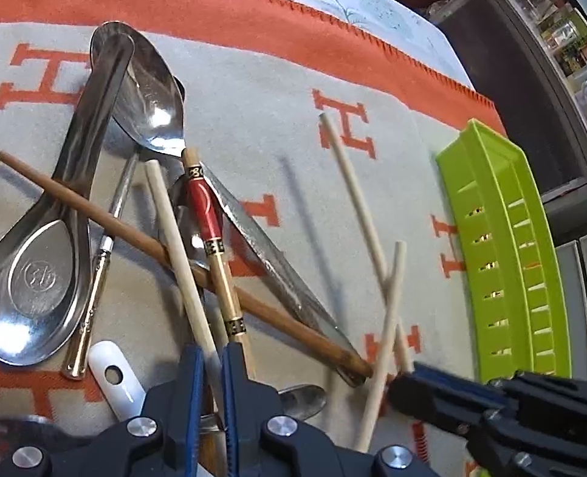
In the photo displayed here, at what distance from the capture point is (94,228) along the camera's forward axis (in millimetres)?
124

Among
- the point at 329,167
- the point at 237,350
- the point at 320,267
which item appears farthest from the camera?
the point at 329,167

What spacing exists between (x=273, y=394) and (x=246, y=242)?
8.0 cm

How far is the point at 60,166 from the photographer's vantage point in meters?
0.115

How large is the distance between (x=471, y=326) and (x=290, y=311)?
15.7cm

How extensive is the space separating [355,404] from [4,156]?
18.9cm

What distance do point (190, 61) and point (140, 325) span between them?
0.449 feet

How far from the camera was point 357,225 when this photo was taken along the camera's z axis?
0.202 meters

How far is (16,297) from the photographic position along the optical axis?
0.095m

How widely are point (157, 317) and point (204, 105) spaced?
0.344ft

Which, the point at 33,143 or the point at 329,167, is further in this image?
the point at 329,167

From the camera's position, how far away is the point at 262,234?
166mm

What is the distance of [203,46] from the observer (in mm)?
186

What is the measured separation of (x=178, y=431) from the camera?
2.71 inches

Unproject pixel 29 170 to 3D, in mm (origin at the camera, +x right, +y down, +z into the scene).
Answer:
(-95, -27, 111)

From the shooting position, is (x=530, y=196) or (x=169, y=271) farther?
(x=530, y=196)

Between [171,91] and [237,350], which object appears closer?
[237,350]

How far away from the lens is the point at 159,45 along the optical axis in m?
0.171

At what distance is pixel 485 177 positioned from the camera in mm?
242

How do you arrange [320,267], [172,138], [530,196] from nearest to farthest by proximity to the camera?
[172,138] → [320,267] → [530,196]

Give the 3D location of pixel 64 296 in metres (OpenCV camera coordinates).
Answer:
(-0.076, 0.020, 0.107)

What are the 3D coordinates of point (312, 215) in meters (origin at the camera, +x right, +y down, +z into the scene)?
(0.010, -0.011, 0.186)

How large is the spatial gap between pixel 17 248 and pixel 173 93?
89mm
